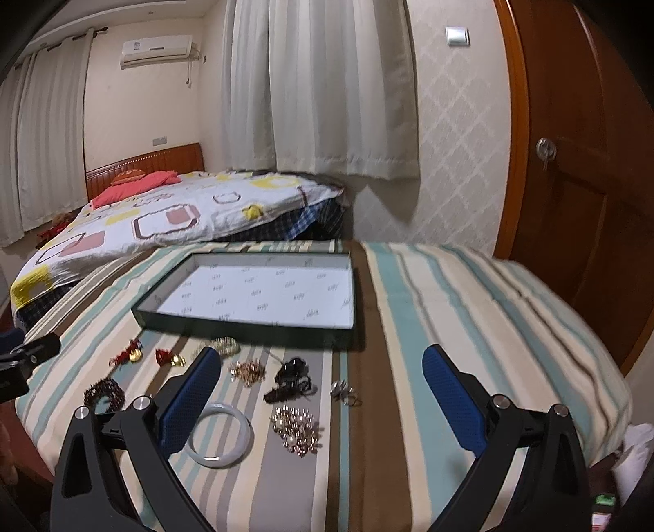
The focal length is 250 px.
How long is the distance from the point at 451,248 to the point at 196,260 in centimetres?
61.5

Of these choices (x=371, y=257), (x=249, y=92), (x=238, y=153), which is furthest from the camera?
(x=238, y=153)

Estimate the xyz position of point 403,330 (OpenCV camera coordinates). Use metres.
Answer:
(0.112, 0.066, 0.315)

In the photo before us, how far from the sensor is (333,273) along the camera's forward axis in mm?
456

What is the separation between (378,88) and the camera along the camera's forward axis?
0.68 meters

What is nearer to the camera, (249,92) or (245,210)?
(245,210)

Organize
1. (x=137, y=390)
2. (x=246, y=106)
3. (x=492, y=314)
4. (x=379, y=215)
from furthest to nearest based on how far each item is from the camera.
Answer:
(x=246, y=106)
(x=379, y=215)
(x=492, y=314)
(x=137, y=390)

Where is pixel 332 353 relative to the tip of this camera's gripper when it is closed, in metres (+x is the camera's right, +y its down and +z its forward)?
(0.015, 0.050, 0.158)

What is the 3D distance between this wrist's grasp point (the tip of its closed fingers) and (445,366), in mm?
65

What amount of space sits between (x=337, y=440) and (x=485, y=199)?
0.85m

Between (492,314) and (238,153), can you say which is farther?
(238,153)

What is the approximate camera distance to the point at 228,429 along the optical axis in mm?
195

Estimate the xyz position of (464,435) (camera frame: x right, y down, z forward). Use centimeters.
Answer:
(5.0, 5.3, 6.3)

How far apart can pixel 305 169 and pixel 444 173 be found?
2.161 ft

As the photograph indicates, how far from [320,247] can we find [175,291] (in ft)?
1.07

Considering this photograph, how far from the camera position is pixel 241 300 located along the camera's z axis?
385 millimetres

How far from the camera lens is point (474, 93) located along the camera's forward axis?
53.8cm

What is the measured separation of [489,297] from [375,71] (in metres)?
0.84

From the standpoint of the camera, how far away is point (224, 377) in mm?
253

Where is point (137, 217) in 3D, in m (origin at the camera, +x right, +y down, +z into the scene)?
(-0.726, -0.253, 0.783)

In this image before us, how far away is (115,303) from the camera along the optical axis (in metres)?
0.37

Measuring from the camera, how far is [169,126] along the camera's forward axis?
6.664 feet

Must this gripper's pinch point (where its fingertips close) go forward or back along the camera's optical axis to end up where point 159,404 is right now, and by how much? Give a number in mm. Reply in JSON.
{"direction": "back", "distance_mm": 66}

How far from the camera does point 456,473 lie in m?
0.14

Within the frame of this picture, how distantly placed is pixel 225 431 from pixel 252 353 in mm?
110

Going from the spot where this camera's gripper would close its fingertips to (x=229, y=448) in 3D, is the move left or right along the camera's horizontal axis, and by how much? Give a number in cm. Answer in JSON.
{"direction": "left", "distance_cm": 8.1}
